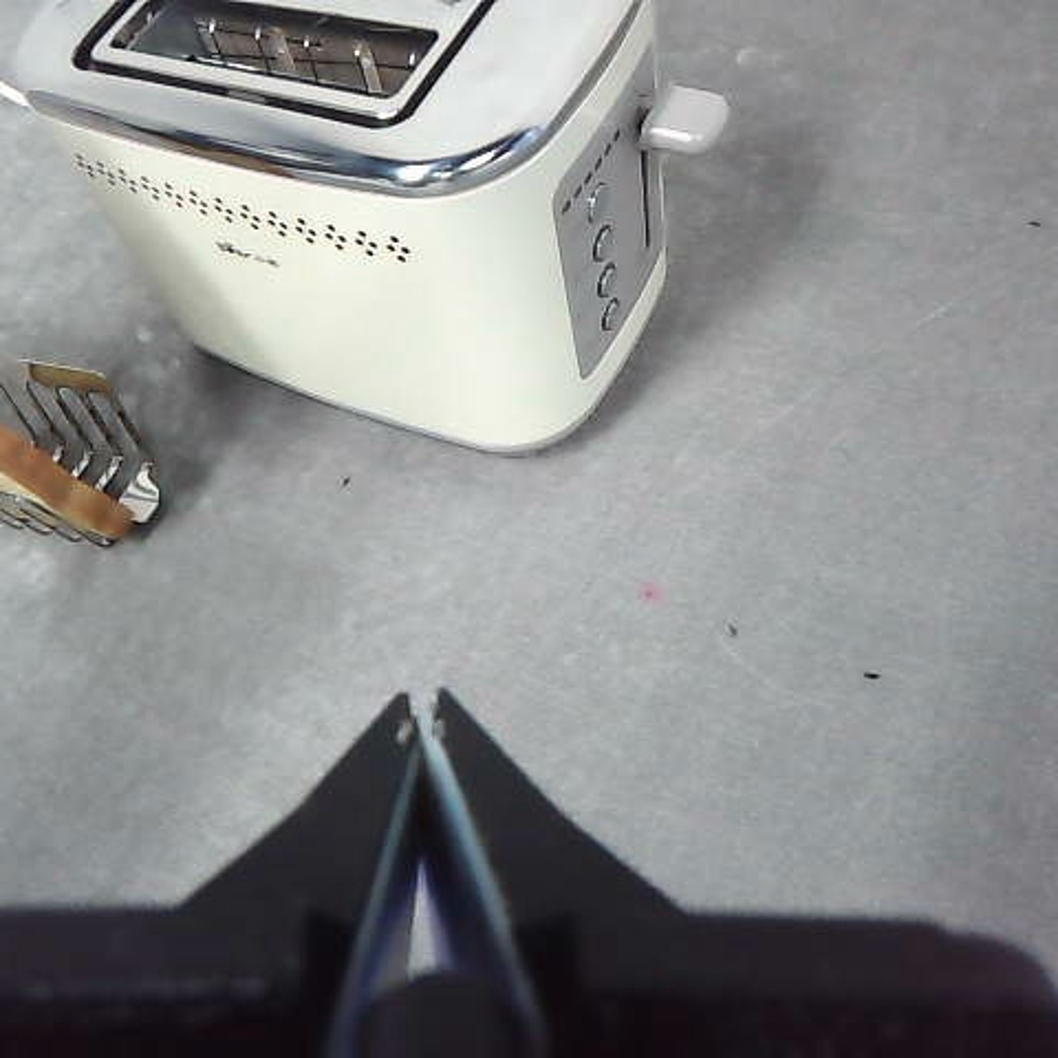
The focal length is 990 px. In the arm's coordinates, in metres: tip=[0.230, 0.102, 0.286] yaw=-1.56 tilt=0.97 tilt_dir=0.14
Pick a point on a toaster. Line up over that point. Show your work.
Toaster: at (364, 221)
Spot straight below the gripper: (564, 1040)
Offset right in the picture ≈ -0.040 m
Offset up in the picture ≈ 0.232 m
Picture right, in the arm's axes = (cos(yaw), sin(yaw)) = (cos(-1.56), sin(-1.56)) = (0.011, -1.000)
Picture up, in the arm's axes = (-sin(yaw), cos(yaw)) = (1.000, 0.011)
Move = offset right × picture right + offset up × picture up = -0.040 × (0.011, -1.000) + 0.232 × (1.000, 0.011) = (0.232, 0.043) m
New position = tip + move = (0.230, 0.102) + (0.232, 0.043) = (0.462, 0.145) m
Length of the move = √(0.232² + 0.043²) = 0.236 m
Lined up before moving (within 0.02 m)? 0.236 ≥ 0.02, so no
